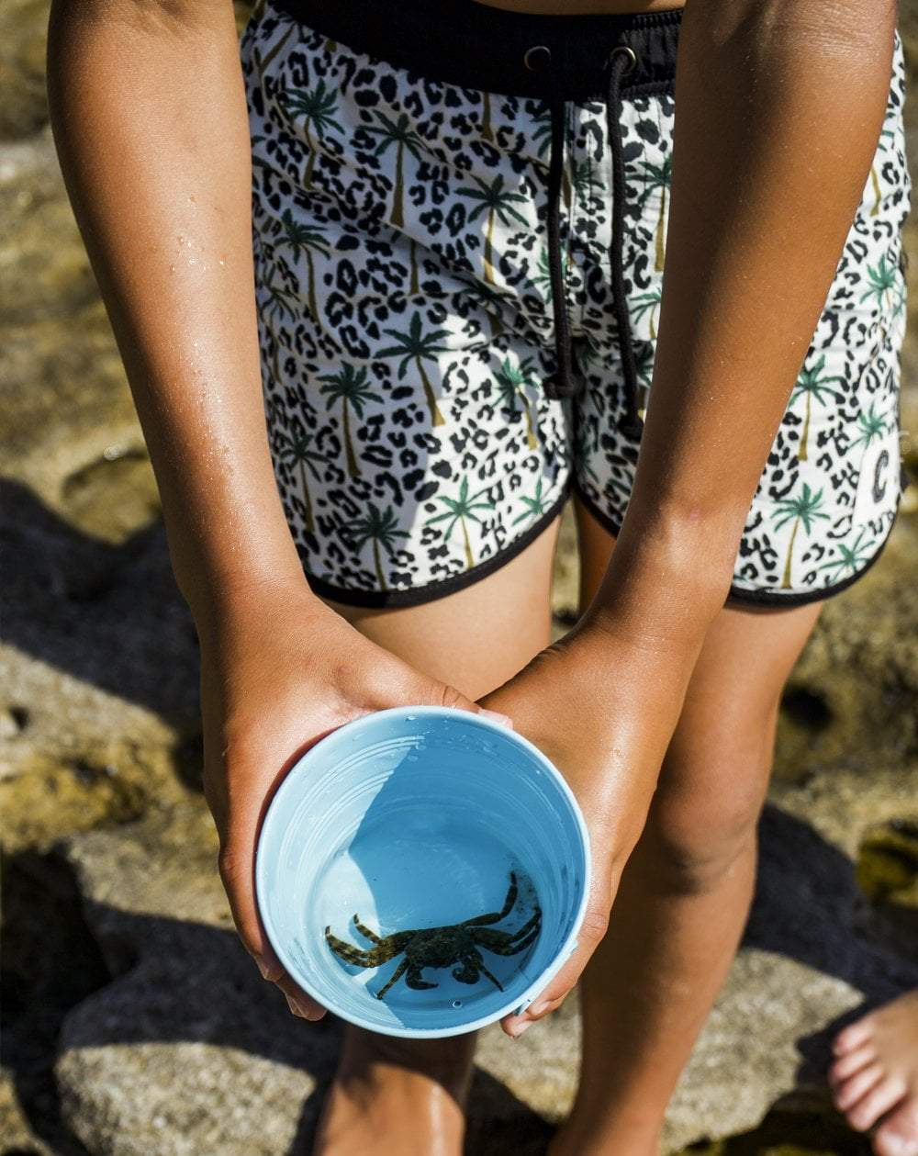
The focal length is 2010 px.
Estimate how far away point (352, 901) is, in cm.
76.8
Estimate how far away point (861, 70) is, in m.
0.685
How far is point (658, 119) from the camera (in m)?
0.793
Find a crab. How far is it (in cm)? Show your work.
Pixel: (441, 946)
Edge pixels: (339, 958), (538, 932)
Span in the image = sqrt((538 - 339)^2 + (958 - 932)^2) = 201 px
Real span: about 7.6 cm
Depth = focal length * real span / span in the image = 2010 * 7.6 / 201 = 76.0 cm
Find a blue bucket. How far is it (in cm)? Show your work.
Pixel: (422, 870)
Edge pixels: (258, 896), (587, 847)
Span in the image = sqrt((587 - 258)^2 + (896 - 847)^2) = 333 px
Real span: about 12.3 cm
Depth = focal length * real span / span in the image = 2010 * 12.3 / 333 = 74.2 cm
